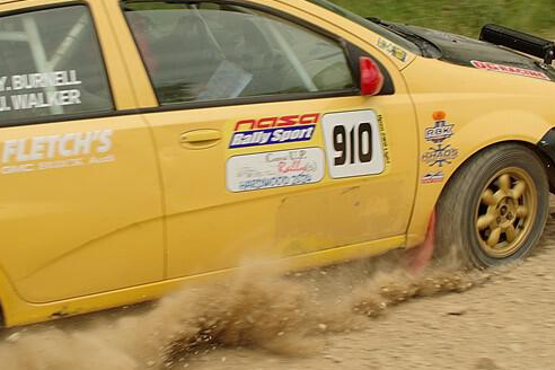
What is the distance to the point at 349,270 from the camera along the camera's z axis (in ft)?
18.8

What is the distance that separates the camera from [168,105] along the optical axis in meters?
4.90

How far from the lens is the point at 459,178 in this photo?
557 centimetres

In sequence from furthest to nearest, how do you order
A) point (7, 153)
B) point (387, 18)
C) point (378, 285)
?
1. point (387, 18)
2. point (378, 285)
3. point (7, 153)

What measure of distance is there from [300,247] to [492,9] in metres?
5.39

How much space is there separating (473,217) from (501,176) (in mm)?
266

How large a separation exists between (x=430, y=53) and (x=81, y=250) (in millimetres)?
2058

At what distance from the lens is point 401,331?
5297mm

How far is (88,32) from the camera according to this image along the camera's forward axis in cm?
483

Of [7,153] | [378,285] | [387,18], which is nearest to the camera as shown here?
[7,153]

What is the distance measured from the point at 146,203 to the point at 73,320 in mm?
883

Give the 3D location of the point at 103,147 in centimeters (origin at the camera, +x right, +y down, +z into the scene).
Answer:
(-74, -16, 475)

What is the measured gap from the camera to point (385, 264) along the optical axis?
227 inches

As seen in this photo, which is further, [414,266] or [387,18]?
[387,18]

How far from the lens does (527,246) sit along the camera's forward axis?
19.2 feet

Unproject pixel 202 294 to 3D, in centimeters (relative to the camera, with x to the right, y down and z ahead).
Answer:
(-34, 51, 513)

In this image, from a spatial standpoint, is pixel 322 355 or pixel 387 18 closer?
pixel 322 355

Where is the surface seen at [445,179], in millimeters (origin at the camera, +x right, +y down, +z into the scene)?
(819, -25, 5532)

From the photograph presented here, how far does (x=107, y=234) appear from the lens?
4.85 m

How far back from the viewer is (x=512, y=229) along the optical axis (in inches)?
229

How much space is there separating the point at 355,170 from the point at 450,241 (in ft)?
2.25

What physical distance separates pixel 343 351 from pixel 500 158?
1.29 meters

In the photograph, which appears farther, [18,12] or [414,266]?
[414,266]
